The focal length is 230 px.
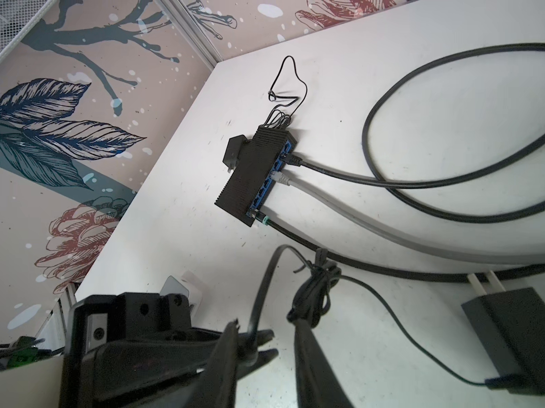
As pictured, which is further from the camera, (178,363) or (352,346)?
(352,346)

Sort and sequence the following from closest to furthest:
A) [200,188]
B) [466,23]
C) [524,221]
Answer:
[524,221]
[466,23]
[200,188]

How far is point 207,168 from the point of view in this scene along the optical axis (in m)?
0.465

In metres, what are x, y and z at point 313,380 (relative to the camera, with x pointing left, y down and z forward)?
(-0.012, 0.046, 0.065)

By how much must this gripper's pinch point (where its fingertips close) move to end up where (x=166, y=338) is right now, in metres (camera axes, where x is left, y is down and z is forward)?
(0.059, 0.026, 0.040)

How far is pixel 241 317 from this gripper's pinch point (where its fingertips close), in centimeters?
20.3

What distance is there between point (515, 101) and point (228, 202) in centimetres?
32.9

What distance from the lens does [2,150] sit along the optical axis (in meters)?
0.463

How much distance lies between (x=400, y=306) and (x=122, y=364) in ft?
0.669

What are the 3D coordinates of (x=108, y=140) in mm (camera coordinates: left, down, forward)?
(432, -156, 589)

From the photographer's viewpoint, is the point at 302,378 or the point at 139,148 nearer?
the point at 302,378

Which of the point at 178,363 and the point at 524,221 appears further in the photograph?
the point at 524,221

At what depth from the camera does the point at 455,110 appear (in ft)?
0.809

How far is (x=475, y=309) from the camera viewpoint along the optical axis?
0.163 metres

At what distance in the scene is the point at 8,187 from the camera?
0.479m

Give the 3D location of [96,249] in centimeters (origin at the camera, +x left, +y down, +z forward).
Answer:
(48.5, 11.7, 62.0)

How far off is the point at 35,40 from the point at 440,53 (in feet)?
2.436

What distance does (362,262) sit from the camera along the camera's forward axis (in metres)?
0.229

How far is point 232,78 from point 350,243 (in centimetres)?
52.3

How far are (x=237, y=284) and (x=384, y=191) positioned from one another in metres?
0.207

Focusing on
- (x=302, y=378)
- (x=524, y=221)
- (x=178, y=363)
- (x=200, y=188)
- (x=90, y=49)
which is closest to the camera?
(x=302, y=378)

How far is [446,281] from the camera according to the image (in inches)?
7.46

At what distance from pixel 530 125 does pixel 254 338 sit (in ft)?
0.929

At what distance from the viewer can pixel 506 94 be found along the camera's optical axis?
227 millimetres

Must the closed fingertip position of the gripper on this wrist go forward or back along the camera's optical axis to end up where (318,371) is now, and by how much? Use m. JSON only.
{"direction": "back", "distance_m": 0.027}

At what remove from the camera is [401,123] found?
27.4cm

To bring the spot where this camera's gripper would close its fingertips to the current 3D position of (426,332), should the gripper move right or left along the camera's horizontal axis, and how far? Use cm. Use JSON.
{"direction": "right", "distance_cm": 12.5}
